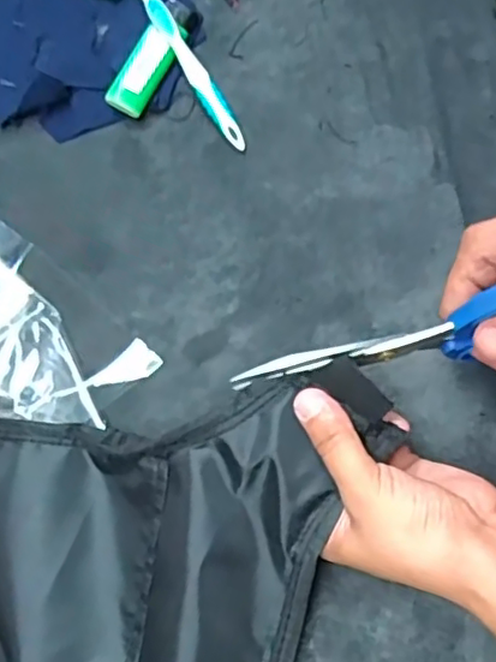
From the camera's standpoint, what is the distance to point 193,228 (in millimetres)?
436

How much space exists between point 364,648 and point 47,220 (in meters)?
0.315

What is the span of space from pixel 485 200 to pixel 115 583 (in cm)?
29.8

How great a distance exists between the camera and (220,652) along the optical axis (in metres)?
0.326

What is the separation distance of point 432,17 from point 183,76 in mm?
168

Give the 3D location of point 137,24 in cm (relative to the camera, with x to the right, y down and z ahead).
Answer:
(-6.6, -19.9, 46.1)

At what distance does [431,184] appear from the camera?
0.407m

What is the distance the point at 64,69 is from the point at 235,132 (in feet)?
0.405

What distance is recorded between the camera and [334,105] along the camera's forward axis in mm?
432

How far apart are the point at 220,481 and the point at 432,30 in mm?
316

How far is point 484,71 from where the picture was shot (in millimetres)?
414

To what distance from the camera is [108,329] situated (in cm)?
42.7

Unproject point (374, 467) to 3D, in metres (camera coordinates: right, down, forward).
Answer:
(0.057, 0.060, 0.292)

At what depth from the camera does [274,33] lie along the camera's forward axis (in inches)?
17.87

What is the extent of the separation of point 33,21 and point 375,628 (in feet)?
1.434

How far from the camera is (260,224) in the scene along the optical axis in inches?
16.77

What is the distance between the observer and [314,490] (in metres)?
0.316

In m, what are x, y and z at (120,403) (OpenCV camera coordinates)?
(-0.069, 0.042, 0.412)
